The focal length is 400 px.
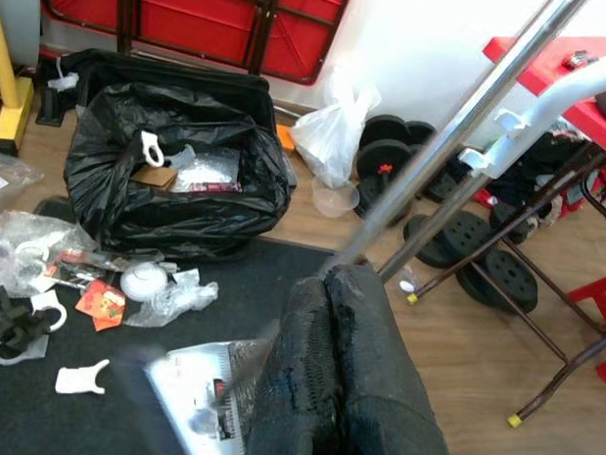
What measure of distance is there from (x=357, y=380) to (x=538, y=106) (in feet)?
0.987

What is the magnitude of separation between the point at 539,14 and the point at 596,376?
1.379 meters

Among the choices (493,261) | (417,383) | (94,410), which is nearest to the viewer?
(417,383)

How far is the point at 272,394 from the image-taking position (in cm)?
6.5

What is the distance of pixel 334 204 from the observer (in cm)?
120.6

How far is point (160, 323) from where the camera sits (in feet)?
2.715

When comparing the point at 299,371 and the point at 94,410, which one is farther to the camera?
the point at 94,410

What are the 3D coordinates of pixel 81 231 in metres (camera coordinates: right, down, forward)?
(-0.487, 0.009, 0.872)

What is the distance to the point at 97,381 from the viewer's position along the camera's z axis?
736mm

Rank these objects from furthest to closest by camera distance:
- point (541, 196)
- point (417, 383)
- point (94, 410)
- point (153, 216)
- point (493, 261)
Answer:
1. point (493, 261)
2. point (541, 196)
3. point (153, 216)
4. point (94, 410)
5. point (417, 383)

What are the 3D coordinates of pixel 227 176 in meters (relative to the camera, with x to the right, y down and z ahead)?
(-0.188, -0.130, 0.993)

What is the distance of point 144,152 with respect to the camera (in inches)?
35.98

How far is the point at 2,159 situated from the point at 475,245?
1.330m

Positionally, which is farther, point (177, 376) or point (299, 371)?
point (177, 376)

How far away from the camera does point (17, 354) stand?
28.14 inches

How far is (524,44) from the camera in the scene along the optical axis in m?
0.241

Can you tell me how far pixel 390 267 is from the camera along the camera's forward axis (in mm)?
456

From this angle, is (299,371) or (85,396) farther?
(85,396)

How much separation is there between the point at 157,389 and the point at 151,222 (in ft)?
1.110

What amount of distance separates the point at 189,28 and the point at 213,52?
9.1 cm

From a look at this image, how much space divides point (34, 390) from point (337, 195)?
2.928 feet

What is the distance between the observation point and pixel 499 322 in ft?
3.946

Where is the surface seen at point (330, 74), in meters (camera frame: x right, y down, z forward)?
(0.092, -0.507, 1.293)
